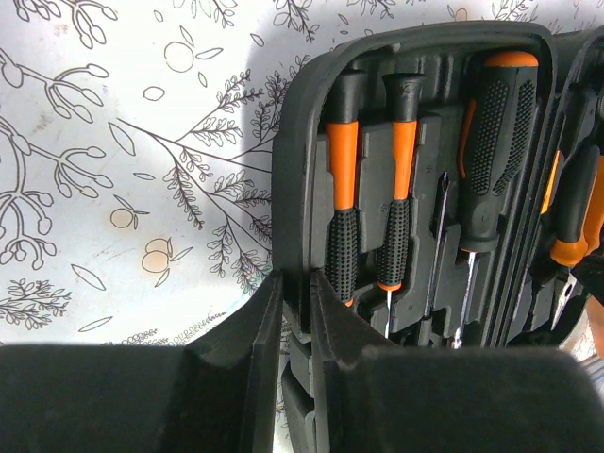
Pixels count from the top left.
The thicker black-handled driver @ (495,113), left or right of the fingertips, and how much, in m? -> right by 0.088 meters
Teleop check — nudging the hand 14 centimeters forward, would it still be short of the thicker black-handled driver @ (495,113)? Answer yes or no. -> no
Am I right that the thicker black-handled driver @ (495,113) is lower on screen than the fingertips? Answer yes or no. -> no
